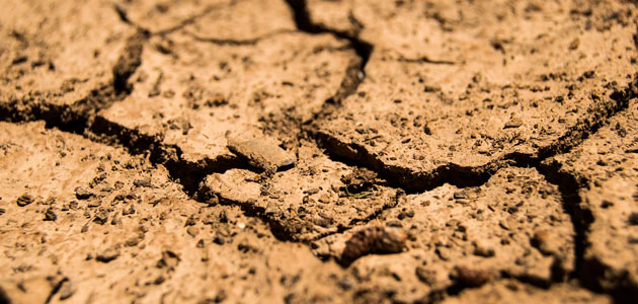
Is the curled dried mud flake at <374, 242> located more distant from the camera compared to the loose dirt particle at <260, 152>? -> No.
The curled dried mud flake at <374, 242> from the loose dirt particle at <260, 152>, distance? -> 54mm.
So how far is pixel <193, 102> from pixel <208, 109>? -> 7mm.
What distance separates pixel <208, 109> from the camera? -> 205mm.
